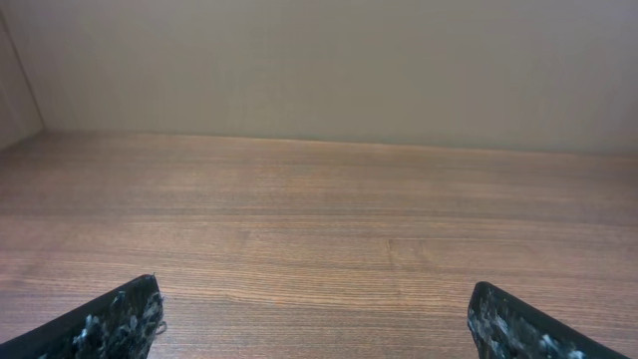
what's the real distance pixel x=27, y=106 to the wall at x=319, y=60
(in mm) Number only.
547

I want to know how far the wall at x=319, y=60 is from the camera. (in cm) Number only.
56.6

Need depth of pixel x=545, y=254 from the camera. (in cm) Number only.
36.7

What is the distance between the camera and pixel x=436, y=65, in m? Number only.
0.564

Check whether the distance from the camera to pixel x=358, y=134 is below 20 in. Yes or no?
no

